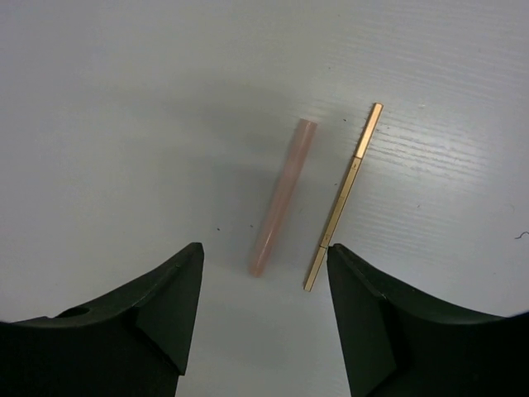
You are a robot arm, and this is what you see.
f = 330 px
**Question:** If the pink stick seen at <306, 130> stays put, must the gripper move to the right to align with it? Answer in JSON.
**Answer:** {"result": true}

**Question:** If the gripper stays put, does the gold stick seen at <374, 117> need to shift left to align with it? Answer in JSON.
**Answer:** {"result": true}

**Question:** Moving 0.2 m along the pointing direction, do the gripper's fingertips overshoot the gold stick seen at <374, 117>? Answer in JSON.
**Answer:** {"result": true}

